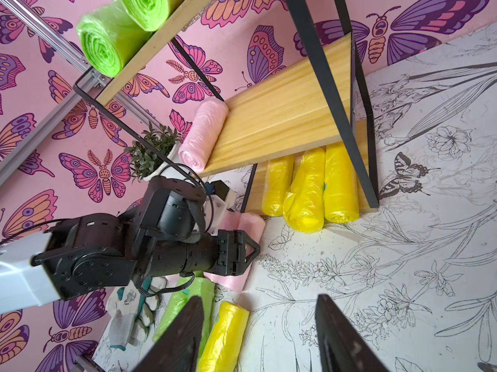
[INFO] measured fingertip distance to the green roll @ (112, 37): 10.9 inches.
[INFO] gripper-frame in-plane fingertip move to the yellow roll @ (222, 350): 2.2 inches left, 10.7 inches down.
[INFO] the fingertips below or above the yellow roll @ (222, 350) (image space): Above.
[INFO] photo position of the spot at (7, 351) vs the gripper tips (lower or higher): Lower.
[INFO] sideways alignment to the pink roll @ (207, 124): 3.6 inches left.
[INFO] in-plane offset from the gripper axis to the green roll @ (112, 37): 6.0 inches left, 4.6 inches up.
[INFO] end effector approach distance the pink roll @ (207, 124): 12.6 inches.
